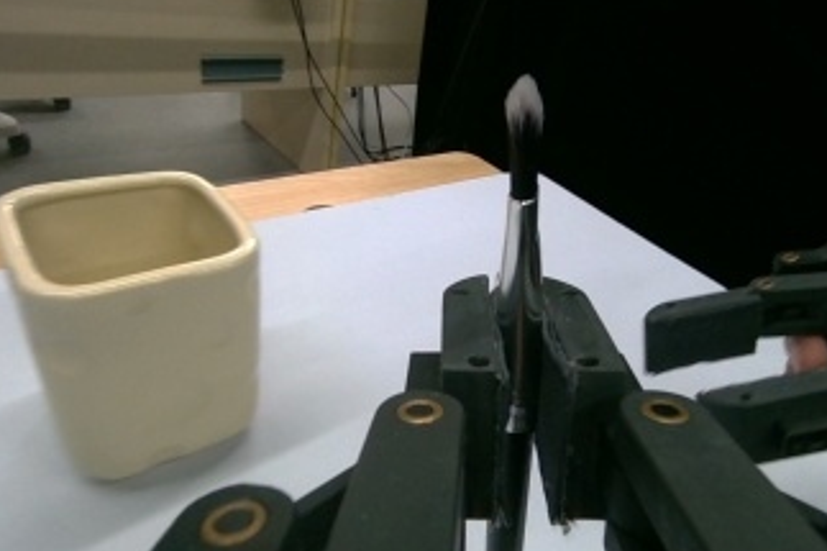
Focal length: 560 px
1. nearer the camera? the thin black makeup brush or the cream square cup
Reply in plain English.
Closer: the thin black makeup brush
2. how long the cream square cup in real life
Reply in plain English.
Estimated 0.124m.
